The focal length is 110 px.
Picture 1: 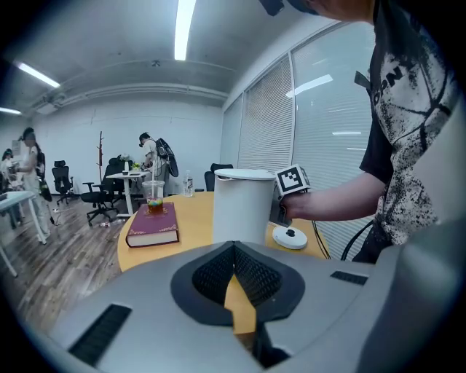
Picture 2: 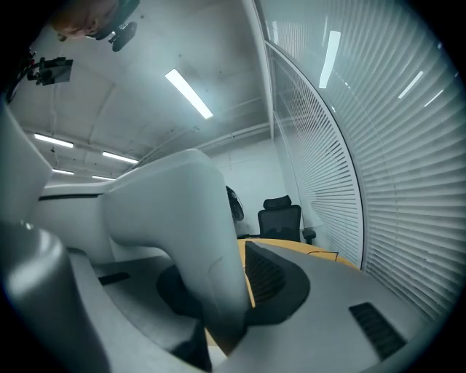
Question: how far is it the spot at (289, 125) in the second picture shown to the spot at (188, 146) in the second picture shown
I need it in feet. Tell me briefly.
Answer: That's roughly 12.1 ft.

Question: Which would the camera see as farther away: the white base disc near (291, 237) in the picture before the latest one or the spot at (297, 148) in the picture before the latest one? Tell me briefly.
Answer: The more distant is the spot at (297, 148) in the picture before the latest one.

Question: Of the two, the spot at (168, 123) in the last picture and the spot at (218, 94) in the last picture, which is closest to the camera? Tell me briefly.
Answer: The spot at (218, 94) in the last picture.

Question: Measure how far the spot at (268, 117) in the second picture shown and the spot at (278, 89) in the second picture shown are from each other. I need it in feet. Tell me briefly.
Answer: Just about 5.0 ft.

